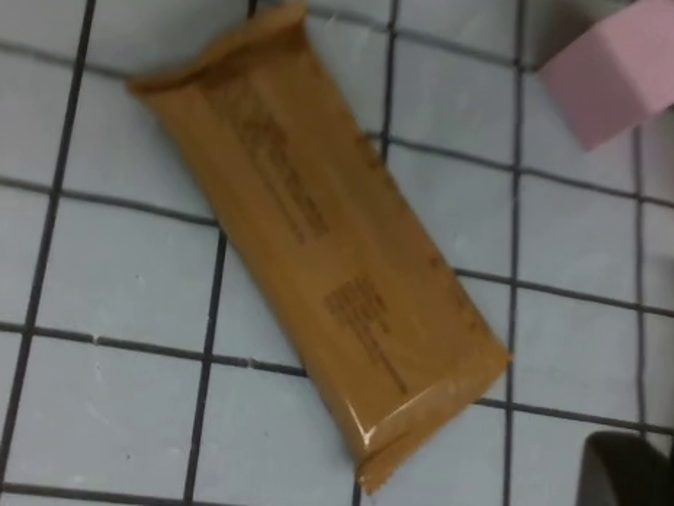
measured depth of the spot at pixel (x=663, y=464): 10.0 centimeters
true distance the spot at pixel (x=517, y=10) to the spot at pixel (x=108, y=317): 18.8 centimeters
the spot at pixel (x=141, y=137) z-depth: 26.2 centimeters
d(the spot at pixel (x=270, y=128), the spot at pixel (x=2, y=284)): 8.7 centimeters
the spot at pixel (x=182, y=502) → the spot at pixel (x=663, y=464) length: 16.4 centimeters
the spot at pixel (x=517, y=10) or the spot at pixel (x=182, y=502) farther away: the spot at pixel (x=517, y=10)
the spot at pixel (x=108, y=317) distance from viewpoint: 24.3 centimeters
